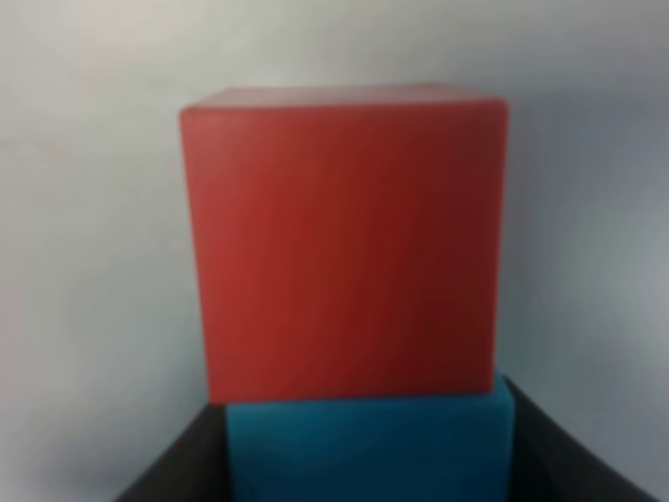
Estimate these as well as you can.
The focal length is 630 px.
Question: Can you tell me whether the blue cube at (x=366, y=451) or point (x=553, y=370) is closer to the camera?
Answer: blue cube at (x=366, y=451)

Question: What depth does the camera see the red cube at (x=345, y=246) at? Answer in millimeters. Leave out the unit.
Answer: 90

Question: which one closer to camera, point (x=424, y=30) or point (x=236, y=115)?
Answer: point (x=236, y=115)

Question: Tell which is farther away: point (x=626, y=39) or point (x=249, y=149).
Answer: point (x=626, y=39)

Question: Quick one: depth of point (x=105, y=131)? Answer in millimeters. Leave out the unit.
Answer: 120

